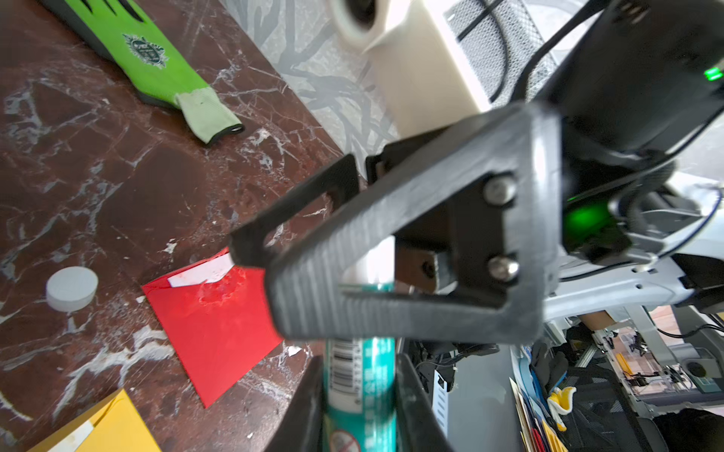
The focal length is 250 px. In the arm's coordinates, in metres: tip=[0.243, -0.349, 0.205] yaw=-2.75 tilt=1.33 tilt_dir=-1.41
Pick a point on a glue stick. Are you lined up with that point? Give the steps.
Glue stick: pixel (362, 376)
Spot straight below the gripper: (360, 368)
Error right in the picture ≈ -0.022 m
Error up in the picture ≈ -0.011 m
Picture right, in the arm's axes = (cos(yaw), sin(yaw)) = (cos(-2.75), sin(-2.75)) = (-0.924, -0.382)
Picture up, in the arm's axes = (-sin(yaw), cos(yaw)) = (0.382, -0.924)
Move = error right × picture right + error up × picture up = -0.022 × (-0.924, -0.382) + (-0.011) × (0.382, -0.924) = (0.016, 0.019) m
Goal = tip + move = (0.243, -0.349) + (0.016, 0.019) = (0.259, -0.330) m
Length of the move = √(0.016² + 0.019²) = 0.025 m
Lined up (within 0.02 m)? 0.025 ≥ 0.02, so no
